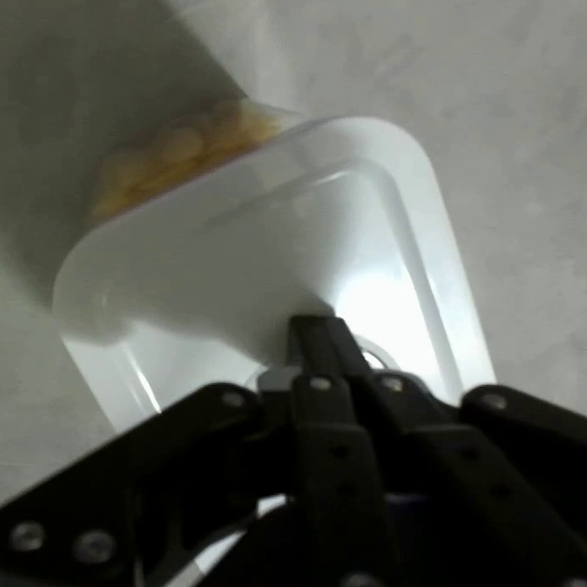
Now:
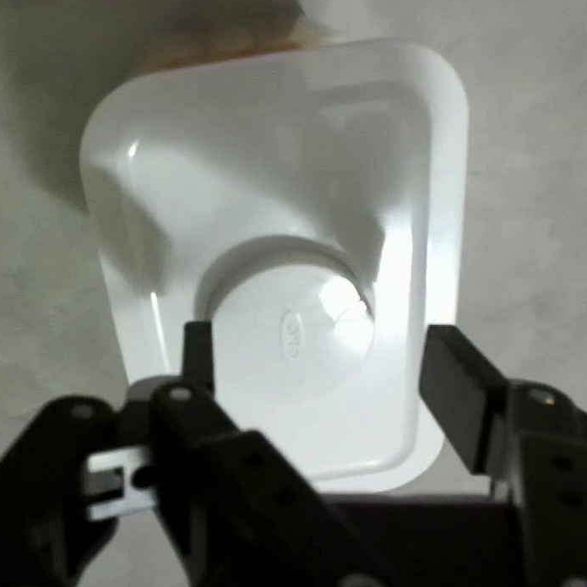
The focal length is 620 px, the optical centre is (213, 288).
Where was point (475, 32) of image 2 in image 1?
[471, 98]
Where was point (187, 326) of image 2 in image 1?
moved
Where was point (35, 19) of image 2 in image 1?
[46, 151]
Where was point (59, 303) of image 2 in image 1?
[98, 424]
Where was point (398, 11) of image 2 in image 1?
[395, 90]
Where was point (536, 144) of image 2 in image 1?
[546, 191]
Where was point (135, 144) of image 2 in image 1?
moved
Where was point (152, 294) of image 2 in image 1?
moved
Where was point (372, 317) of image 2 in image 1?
moved
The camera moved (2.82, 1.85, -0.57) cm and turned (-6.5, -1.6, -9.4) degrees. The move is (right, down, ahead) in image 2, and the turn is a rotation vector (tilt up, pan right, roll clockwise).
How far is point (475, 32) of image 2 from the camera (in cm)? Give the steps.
Same point in image 1: (471, 98)
Lens distortion: small
Without the rotation = (471, 98) rotated by (6.5, 1.6, 9.4) degrees = (537, 65)
Disparity in x = 537 - 475 = 62 px
Pixels from centre = 537 - 213 = 324 px
Depth = (focal length * move right - pixels from centre * move ahead) / disparity = (620 * 2.82 - 324 * (-0.57)) / 62 = (1748.4 - (-184.68)) / 62 = 1933.08 / 62 = 31.2 cm
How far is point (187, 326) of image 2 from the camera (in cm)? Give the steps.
Same point in image 1: it moved, so can't triangulate
Estimated depth ≈ 15.7 cm
